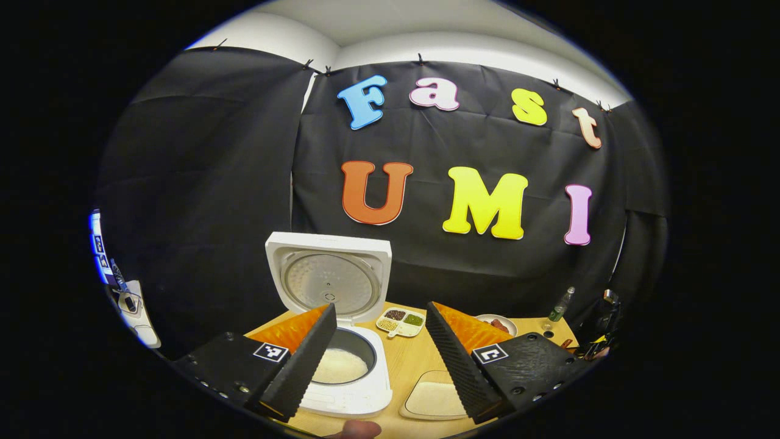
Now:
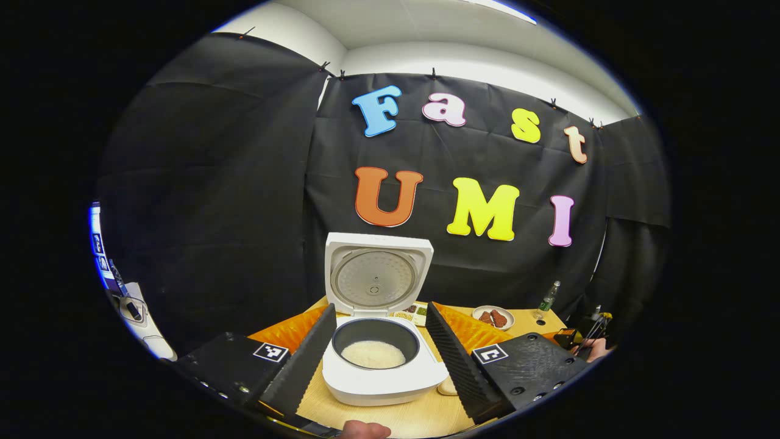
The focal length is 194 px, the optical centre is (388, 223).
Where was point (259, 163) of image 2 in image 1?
[243, 164]
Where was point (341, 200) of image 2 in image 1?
[328, 198]
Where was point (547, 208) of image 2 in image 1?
[561, 200]
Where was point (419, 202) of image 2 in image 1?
[410, 196]
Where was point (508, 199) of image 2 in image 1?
[515, 190]
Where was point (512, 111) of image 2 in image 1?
[511, 91]
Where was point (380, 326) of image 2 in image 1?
[345, 337]
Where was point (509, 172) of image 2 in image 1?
[514, 159]
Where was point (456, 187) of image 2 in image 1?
[452, 178]
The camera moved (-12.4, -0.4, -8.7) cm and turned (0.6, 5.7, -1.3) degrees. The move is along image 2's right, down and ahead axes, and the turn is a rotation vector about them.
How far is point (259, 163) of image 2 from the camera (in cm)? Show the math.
Same point in image 1: (243, 164)
Lens distortion: too large to triangulate
Depth by eye ≈ 63.3 cm
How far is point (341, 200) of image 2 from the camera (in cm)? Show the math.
Same point in image 1: (328, 198)
Lens distortion: small
With the camera's turn undone = (328, 198) rotated by (-0.6, -5.7, 1.3) degrees = (307, 198)
Parallax in x = 307 − 341 = -34 px
Pixels from centre = 307 − 388 = -81 px
Depth = (focal length × move right − pixels from centre × move ahead) / parallax = (194 × (-12.4) − (-81) × (-8.7)) / (-34) = (-2405.6 − 704.7) / (-34) = -3110.3 / (-34) = 91.5 cm
